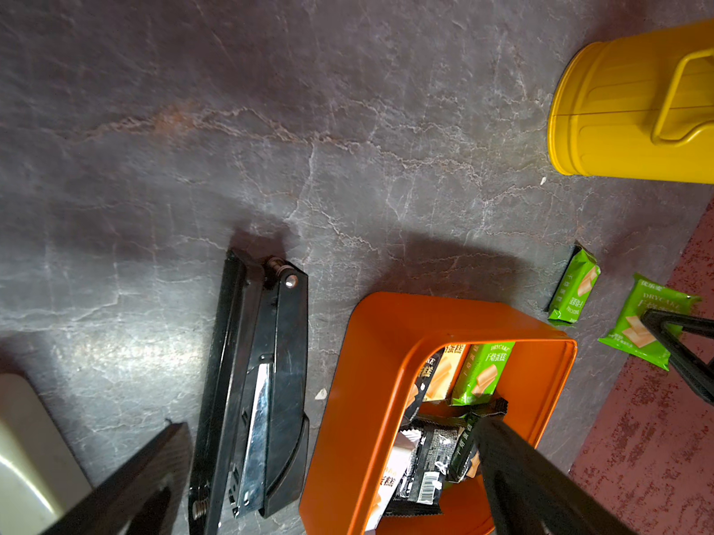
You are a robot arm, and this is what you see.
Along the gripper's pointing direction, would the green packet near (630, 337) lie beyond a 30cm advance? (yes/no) No
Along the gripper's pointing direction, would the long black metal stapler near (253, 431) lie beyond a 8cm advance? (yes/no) No
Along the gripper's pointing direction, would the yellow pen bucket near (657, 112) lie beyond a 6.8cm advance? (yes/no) Yes
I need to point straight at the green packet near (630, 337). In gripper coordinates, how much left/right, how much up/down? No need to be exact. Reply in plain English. The sideways and vertical offset from the gripper's axis to the green packet near (630, 337) is 30cm to the right and 11cm down.
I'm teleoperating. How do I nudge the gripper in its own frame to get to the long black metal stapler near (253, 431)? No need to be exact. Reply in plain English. Measured from the fingertips in the tool frame, the long black metal stapler near (253, 431) lies 4cm to the left, 5cm down and 4cm forward.
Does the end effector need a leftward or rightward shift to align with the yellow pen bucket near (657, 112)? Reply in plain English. With respect to the fingers, the yellow pen bucket near (657, 112) is located on the right.
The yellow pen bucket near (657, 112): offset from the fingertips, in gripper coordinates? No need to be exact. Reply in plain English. Measured from the fingertips in the gripper frame, the yellow pen bucket near (657, 112) lies 19cm to the right, 8cm up and 13cm forward.
